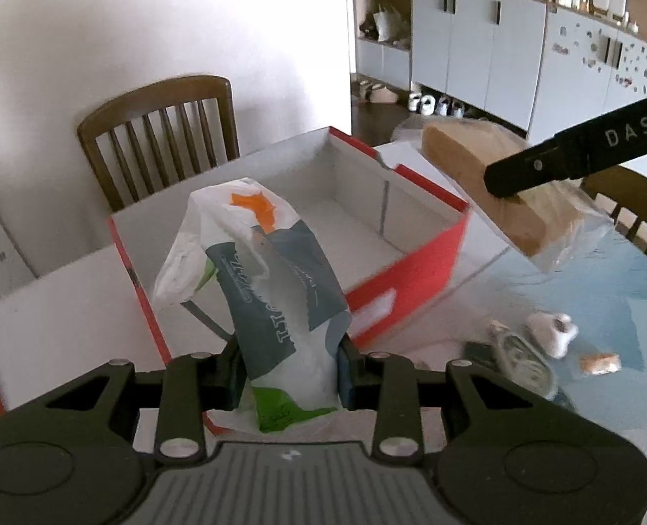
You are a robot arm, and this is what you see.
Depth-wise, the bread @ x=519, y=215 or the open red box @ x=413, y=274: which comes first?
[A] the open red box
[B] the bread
B
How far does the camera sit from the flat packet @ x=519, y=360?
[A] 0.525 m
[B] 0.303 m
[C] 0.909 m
B
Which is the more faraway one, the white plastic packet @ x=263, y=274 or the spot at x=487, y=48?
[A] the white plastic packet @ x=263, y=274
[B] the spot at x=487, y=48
B
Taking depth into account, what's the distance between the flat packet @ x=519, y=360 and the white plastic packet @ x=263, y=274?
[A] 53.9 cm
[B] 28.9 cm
B
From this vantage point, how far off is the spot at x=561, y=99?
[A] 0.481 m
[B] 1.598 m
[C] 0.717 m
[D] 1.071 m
B
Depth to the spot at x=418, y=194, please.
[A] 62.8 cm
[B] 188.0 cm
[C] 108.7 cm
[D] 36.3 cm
D
